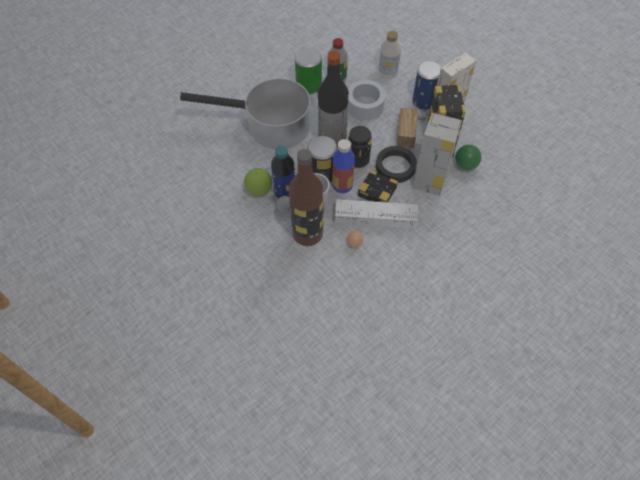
Q: Distance of the box at column 376, row 213 from the lens, in metres?
A: 1.49
Q: How much depth separates the spot at column 407, row 277 from the bottle at column 389, row 56, in metres?
A: 0.26
Q: Answer this for the image: the spot at column 1, row 465 closer to the camera than the can at column 322, row 155? Return a boolean.
A: true
Q: Guess how far the spot at column 398, row 125 is from the lens. Use metres.
A: 1.66
Q: How far away from the viewer does the spot at column 274, row 147 sit, in metres?
A: 1.63
Q: Camera-to-spot at column 327, row 147 range, in metres?
A: 1.50
